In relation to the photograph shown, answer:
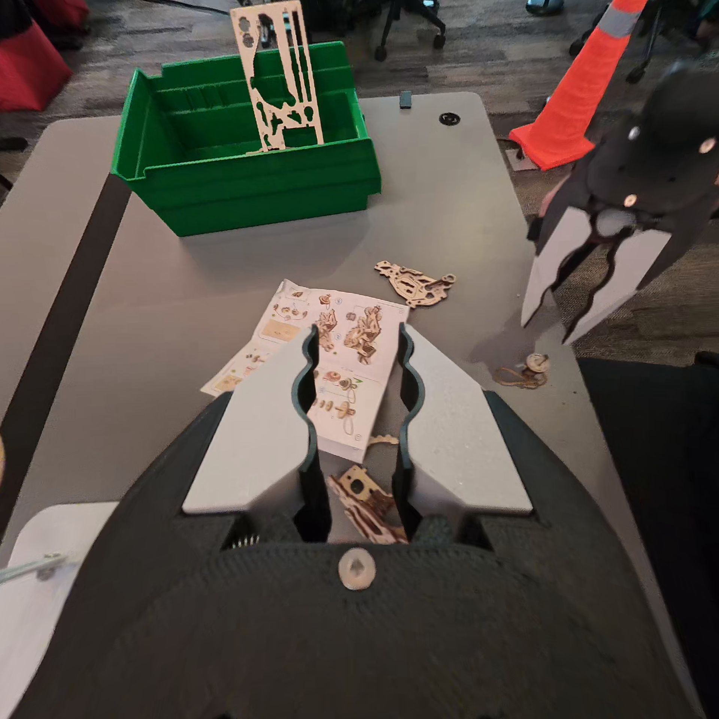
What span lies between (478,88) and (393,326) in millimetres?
2150

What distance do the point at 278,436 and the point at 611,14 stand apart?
184.6 centimetres

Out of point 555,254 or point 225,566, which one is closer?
point 225,566

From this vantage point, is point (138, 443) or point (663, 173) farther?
point (138, 443)

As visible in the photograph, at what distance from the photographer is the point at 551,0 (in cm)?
204.0

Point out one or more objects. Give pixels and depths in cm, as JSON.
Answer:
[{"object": "grey table", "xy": [428, 187], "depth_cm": 44.2}, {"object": "orange traffic cone", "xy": [576, 85], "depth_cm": 123.3}, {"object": "punched-out plywood sheet", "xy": [280, 78], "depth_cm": 42.7}, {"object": "open instruction booklet", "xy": [350, 350], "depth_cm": 33.4}, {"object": "green plastic bin", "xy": [241, 182], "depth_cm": 35.2}]

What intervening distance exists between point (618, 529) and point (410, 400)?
0.298m

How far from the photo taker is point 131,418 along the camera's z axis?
0.318 m

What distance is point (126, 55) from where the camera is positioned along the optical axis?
6.565 ft

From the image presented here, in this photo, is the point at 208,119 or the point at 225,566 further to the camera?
the point at 208,119

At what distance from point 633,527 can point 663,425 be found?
12.4 centimetres

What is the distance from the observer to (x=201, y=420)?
0.083 metres

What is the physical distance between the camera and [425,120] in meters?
0.502

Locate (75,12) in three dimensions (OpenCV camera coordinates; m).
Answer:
(-1.970, -2.406, 2.090)

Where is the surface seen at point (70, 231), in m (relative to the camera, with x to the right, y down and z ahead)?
(-0.409, -0.180, 0.426)

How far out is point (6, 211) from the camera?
44.6cm

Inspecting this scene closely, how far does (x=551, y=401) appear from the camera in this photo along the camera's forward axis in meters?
0.313

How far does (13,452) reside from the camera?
0.308 m
